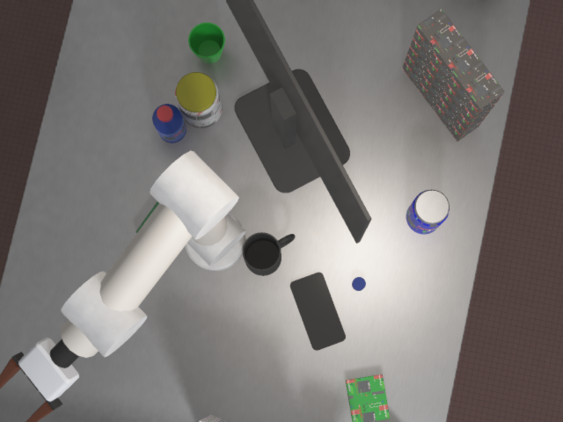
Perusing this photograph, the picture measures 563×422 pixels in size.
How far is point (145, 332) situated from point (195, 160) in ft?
2.178

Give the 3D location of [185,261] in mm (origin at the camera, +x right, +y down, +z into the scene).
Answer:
(-193, 101, 2338)

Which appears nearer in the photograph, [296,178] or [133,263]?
[133,263]

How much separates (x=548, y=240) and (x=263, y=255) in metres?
1.104

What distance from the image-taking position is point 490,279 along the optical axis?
10.260 ft

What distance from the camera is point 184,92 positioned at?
2235 mm

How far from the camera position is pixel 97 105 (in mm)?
2384

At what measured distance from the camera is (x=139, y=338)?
2.318 m

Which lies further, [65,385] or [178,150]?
[178,150]

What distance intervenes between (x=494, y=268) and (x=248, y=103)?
1.060 meters

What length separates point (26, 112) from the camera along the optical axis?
10.504 feet

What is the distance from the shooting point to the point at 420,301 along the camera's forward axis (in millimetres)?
2323

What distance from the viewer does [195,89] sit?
223.6cm

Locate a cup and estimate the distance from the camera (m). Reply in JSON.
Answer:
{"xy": [207, 41], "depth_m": 2.396}

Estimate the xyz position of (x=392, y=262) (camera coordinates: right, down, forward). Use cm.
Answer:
(22.2, 10.3, 233.4)

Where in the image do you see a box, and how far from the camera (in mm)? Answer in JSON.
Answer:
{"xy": [450, 76], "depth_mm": 2109}

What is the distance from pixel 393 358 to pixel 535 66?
1.228 meters

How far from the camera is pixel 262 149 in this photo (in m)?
2.358

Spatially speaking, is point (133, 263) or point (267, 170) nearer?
point (133, 263)
